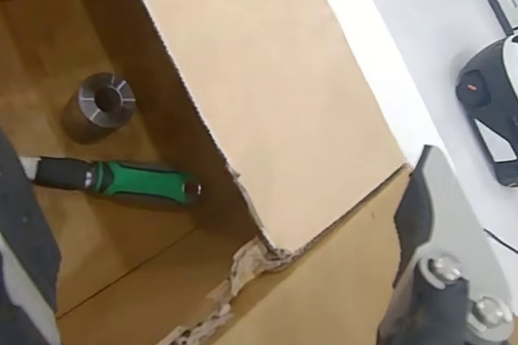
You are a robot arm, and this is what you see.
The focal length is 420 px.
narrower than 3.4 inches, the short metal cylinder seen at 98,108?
Yes.
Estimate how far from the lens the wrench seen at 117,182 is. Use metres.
0.29 metres.
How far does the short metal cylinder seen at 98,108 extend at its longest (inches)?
2 inches.
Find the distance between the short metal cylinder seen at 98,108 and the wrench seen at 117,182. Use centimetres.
6 centimetres.
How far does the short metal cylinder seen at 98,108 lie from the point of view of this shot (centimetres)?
27 centimetres.
